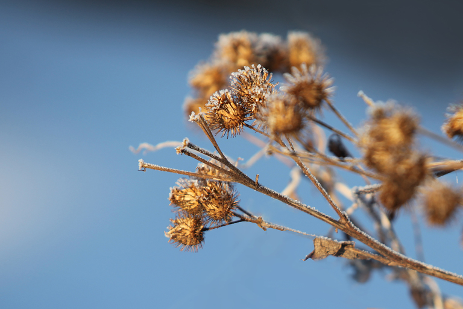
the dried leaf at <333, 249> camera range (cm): 14.9
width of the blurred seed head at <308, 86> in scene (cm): 2.1
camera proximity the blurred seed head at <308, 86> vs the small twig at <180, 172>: blurred seed head
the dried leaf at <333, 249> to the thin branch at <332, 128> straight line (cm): 5.6
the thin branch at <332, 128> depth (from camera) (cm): 14.7
